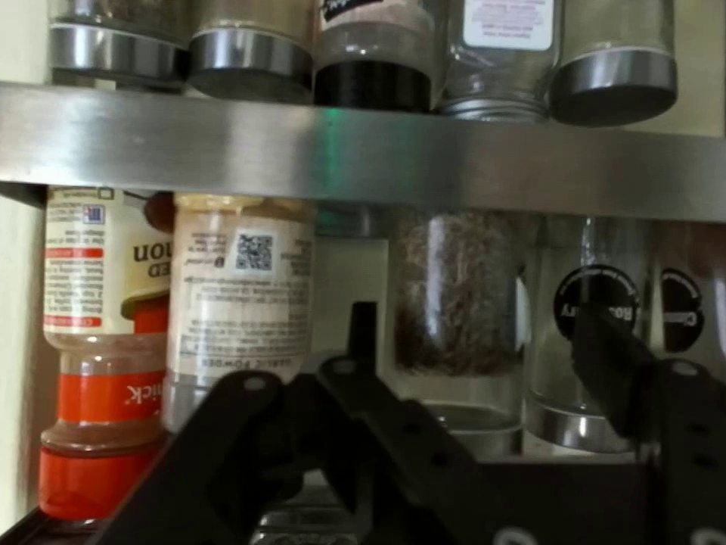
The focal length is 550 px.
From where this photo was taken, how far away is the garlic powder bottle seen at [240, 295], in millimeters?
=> 158
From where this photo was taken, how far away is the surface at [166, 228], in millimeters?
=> 180
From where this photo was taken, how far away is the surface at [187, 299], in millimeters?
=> 160
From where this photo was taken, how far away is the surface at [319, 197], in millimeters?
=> 146
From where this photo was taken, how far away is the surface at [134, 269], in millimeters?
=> 174
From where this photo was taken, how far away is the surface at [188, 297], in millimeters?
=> 160
